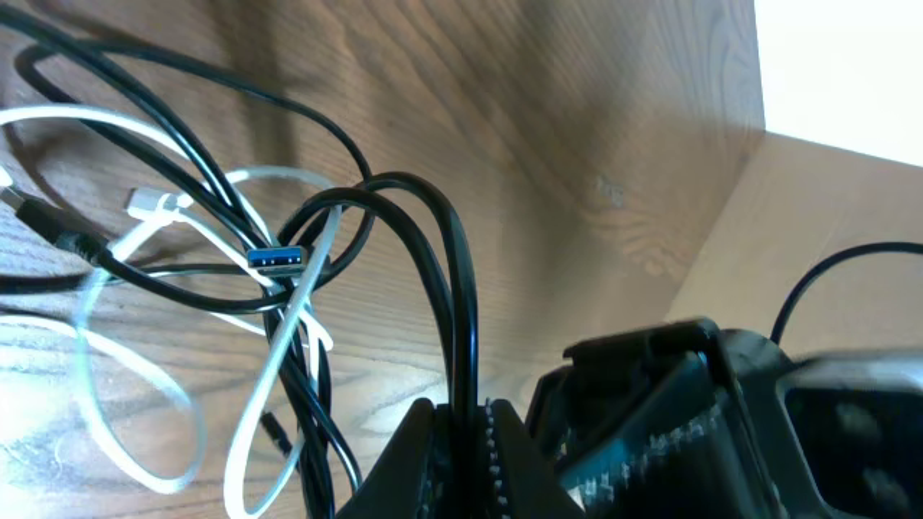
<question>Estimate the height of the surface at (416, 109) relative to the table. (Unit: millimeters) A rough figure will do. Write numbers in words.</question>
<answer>Zero millimetres.</answer>
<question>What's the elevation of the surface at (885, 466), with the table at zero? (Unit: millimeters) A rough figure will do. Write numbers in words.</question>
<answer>Two hundred forty-eight millimetres.</answer>
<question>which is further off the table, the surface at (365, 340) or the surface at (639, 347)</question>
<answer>The surface at (639, 347).</answer>
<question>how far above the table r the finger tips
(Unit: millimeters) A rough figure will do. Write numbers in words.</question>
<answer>One hundred seventy-five millimetres.</answer>
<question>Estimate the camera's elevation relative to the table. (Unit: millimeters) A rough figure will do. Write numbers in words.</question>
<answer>Two hundred seventeen millimetres.</answer>
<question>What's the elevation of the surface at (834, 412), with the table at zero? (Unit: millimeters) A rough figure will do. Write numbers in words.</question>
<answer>Two hundred thirty-three millimetres.</answer>
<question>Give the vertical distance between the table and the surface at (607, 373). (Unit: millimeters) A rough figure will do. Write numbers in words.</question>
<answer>One hundred seventy-three millimetres.</answer>
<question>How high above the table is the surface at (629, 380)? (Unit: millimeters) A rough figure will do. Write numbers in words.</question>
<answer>One hundred eighty-one millimetres.</answer>
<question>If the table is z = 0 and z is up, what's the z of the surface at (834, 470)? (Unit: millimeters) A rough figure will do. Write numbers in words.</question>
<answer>Two hundred forty millimetres.</answer>
